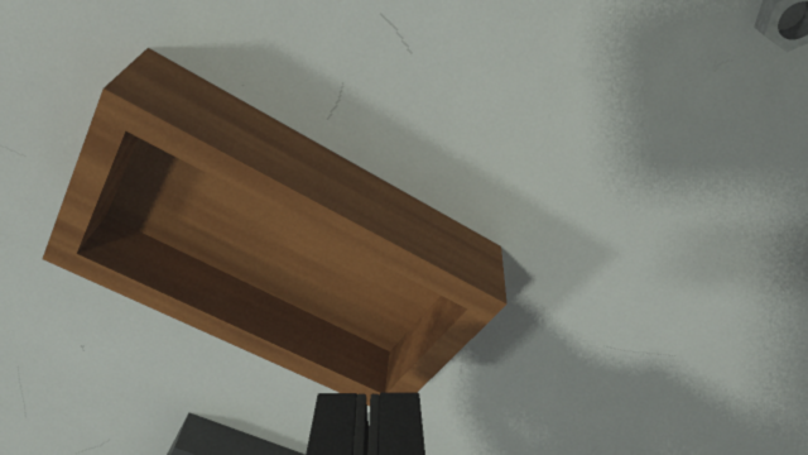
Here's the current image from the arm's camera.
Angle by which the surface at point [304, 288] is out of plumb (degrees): 90 degrees
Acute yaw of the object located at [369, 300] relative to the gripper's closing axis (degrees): 33 degrees
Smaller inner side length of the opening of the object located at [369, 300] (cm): 3.4 cm
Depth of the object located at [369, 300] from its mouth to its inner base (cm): 1.4 cm
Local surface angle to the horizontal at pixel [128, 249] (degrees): 90 degrees
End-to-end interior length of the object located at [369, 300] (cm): 7.4 cm
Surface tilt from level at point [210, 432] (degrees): 90 degrees
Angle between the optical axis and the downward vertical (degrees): 36 degrees
